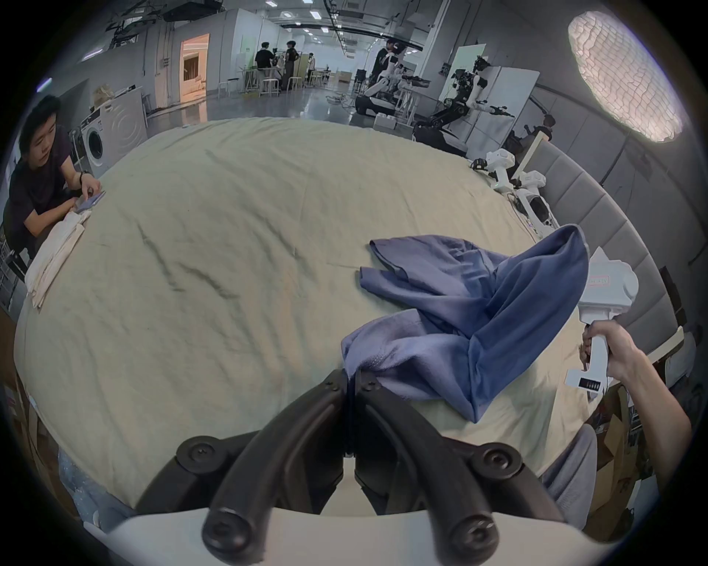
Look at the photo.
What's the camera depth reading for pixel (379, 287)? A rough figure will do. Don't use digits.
twenty-six centimetres
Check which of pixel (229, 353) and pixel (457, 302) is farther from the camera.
pixel (457, 302)
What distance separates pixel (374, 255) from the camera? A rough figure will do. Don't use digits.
thirty centimetres
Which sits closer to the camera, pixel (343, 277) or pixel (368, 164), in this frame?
pixel (343, 277)
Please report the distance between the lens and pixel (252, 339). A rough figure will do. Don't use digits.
twenty centimetres
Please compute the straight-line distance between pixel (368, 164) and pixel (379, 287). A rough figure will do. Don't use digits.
thirty-nine centimetres
